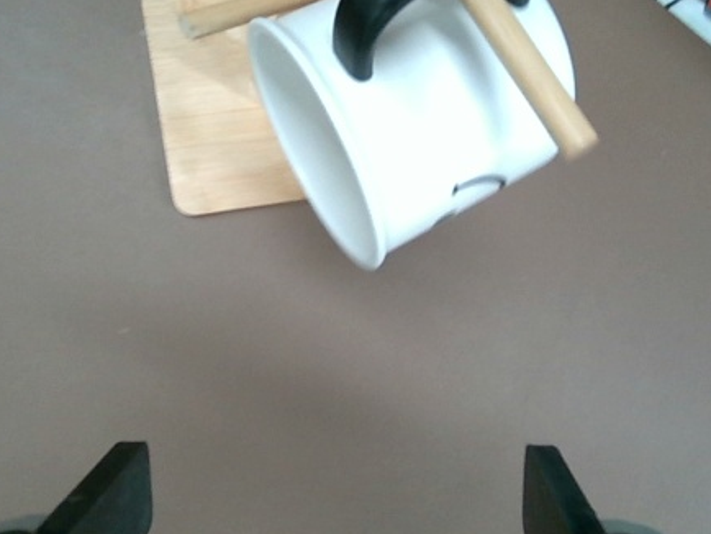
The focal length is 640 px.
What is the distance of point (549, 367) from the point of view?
0.536 m

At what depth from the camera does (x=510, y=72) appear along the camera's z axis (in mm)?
167

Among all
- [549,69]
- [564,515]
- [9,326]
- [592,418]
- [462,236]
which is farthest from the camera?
[592,418]

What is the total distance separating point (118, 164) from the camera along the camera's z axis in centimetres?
44.5

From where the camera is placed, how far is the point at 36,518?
17.05 inches

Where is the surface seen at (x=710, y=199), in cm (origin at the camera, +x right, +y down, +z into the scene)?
(32.7, -6.3, 56.9)

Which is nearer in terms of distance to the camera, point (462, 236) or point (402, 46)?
point (402, 46)

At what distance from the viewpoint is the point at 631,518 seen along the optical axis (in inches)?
22.18

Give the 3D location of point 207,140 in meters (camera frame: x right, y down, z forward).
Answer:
(-0.104, -0.090, 0.449)

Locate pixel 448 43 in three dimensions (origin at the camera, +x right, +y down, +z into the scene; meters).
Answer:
(0.028, -0.067, 0.188)

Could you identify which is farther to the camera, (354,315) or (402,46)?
(354,315)

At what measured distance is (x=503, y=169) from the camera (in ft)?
0.691

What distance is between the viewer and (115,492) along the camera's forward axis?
13.6 centimetres

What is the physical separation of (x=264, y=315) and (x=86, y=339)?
12.3cm

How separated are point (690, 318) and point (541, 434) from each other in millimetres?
179

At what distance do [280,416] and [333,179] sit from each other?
284 mm

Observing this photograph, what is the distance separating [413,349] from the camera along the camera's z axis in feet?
1.658

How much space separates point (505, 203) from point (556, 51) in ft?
1.092

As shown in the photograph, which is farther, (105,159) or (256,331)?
(256,331)

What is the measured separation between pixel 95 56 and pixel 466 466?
0.418m

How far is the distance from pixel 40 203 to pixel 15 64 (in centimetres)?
9.4

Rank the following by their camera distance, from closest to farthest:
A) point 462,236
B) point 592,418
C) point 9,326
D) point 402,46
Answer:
point 402,46 < point 9,326 < point 462,236 < point 592,418

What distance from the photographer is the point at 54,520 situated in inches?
4.78
